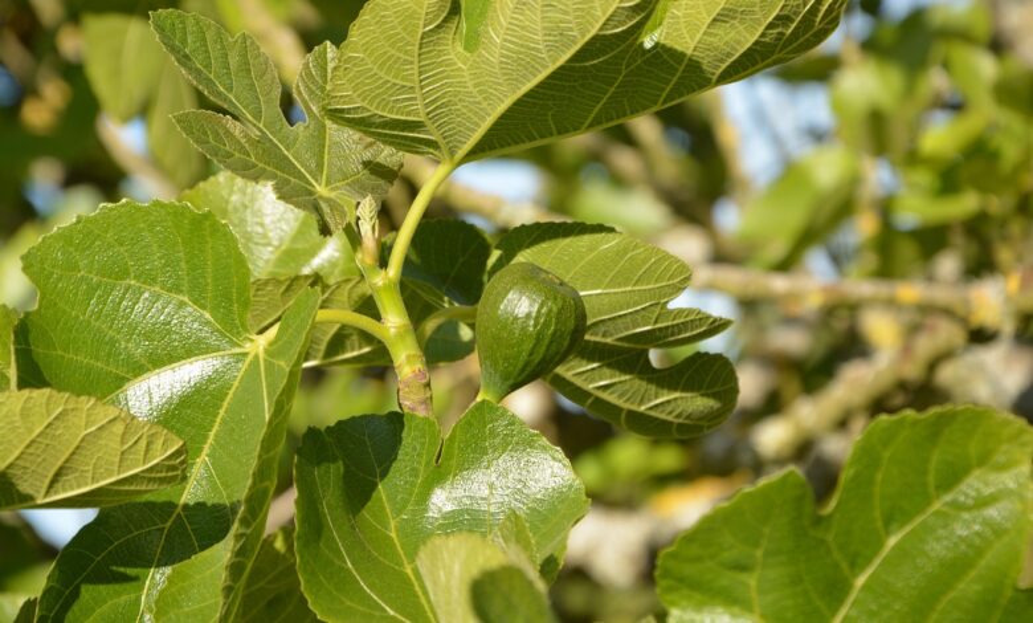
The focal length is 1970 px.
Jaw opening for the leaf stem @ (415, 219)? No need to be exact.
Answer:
Approximately 4 millimeters.
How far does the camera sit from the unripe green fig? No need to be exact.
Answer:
Approximately 526 millimeters.
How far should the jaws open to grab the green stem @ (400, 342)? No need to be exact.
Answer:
Approximately 8 millimeters.
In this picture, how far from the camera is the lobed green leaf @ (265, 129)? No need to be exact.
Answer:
Approximately 547 millimeters.
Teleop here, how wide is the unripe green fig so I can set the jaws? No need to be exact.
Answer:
Approximately 28 millimeters.
